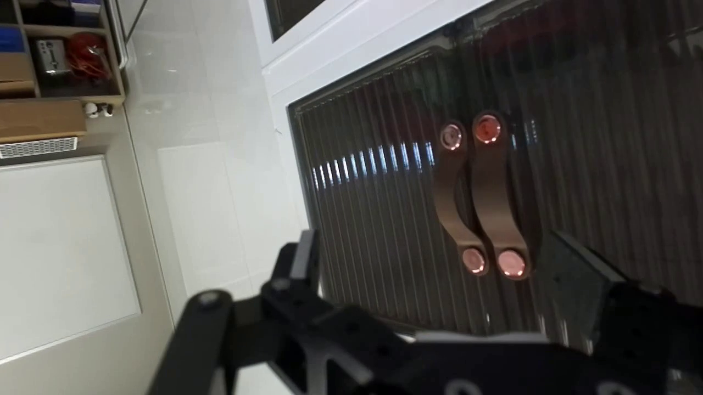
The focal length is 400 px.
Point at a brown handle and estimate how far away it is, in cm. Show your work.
Location: (491, 139)
Edges: (481, 113), (510, 278)
Apparent size = sqrt((510 - 481)^2 + (278 - 113)^2) = 168 px
Actual size ≈ 9.9 cm
Depth = focal length * actual size / apparent size = 400 * 9.9 / 168 = 23.6 cm
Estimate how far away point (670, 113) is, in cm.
17.2
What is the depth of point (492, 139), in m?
0.232
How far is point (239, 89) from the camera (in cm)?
109.6
